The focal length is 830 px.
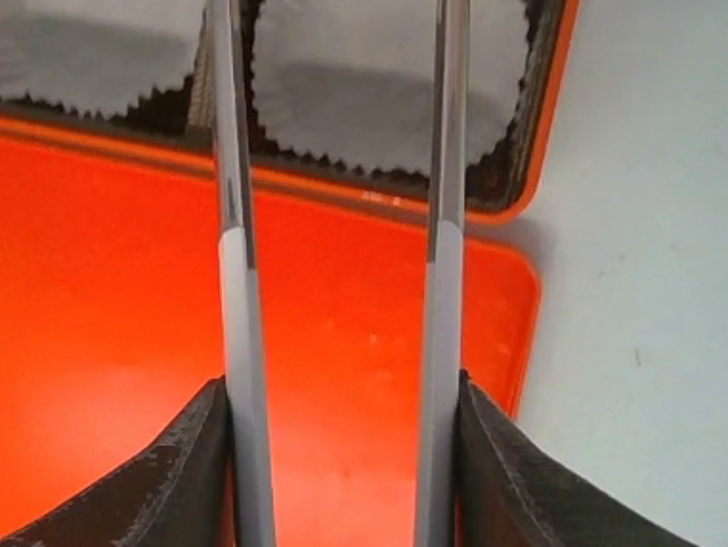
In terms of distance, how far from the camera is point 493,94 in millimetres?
280

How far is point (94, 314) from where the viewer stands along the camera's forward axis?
0.328m

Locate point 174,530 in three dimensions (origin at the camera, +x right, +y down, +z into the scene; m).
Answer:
(-0.019, 0.026, 0.082)

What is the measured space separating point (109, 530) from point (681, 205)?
0.255 m

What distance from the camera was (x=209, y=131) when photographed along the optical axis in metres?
0.265

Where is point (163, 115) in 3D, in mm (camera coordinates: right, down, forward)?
(-70, -55, 288)

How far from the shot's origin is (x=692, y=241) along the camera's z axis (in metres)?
0.291

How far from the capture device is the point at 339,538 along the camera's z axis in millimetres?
327

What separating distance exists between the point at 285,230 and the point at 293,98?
0.049 m

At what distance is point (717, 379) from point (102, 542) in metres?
0.268

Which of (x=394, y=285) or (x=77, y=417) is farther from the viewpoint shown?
(x=77, y=417)

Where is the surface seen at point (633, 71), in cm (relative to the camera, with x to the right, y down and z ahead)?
(9.3, -6.9, 28.7)

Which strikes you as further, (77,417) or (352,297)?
(77,417)

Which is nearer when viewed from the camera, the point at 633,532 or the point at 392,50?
the point at 633,532

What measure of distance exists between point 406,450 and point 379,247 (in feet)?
0.260

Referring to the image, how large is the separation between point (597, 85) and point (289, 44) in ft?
0.354

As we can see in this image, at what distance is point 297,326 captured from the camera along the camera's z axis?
316 millimetres

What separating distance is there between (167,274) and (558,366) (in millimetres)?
153

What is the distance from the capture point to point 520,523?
0.273 ft

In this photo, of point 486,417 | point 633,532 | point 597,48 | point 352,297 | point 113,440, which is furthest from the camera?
point 113,440

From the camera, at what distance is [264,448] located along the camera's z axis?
0.136 meters

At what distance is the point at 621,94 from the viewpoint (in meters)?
0.288

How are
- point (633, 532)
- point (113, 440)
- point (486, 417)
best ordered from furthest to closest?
point (113, 440), point (486, 417), point (633, 532)
